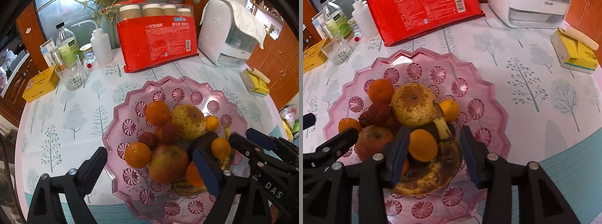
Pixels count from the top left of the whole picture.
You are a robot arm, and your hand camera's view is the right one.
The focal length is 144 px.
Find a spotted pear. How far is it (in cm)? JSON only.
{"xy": [414, 105], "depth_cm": 19.1}
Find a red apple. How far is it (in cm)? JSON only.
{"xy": [373, 139], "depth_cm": 17.5}
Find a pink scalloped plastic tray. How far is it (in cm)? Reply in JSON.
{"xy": [470, 87], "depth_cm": 20.6}
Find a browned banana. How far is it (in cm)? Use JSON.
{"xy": [431, 174], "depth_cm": 14.6}
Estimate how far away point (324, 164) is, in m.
0.073
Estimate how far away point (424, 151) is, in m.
0.148
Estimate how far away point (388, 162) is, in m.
0.075
